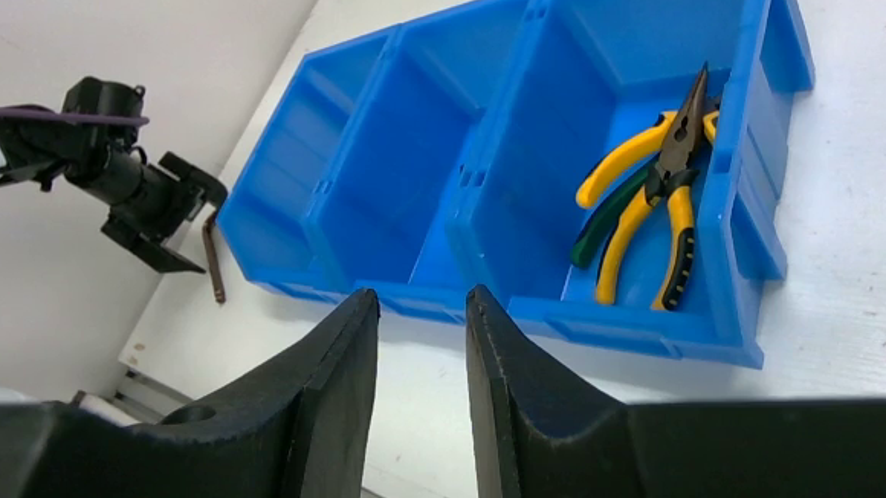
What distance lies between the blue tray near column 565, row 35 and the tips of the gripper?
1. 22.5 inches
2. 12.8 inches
2
